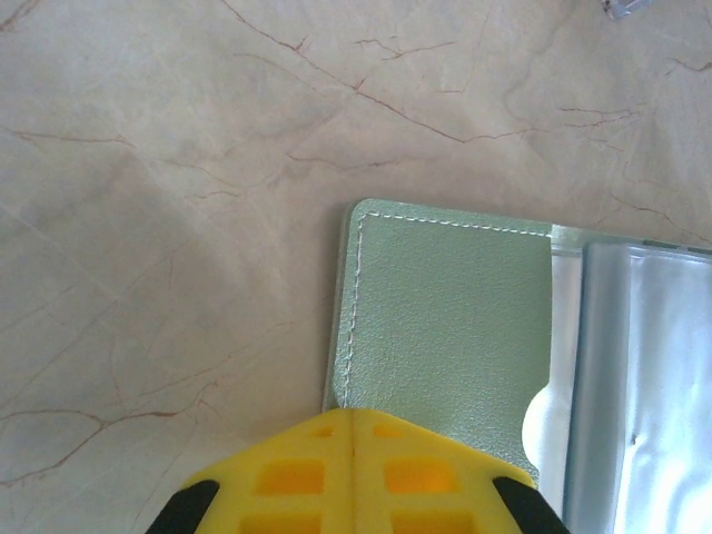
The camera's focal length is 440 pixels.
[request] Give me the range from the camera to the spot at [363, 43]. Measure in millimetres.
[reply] 95 mm.
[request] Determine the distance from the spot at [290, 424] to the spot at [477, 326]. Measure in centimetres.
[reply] 4.9 cm.
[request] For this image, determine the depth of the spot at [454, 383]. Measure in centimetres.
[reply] 10.2 cm.
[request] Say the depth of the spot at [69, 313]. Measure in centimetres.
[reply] 7.4 cm.
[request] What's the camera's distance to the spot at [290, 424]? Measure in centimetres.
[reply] 9.1 cm.
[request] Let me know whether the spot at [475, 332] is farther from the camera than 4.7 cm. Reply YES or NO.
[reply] YES.
